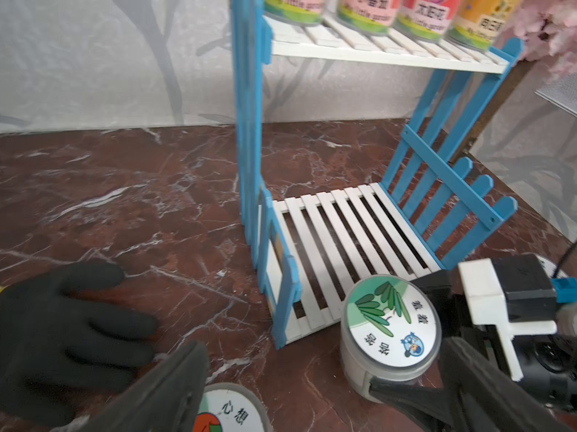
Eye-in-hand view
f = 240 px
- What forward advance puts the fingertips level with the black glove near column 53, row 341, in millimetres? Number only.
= 95
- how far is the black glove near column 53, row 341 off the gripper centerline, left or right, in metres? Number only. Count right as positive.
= -0.260
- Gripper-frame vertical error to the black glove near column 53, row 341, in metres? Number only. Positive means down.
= 0.120
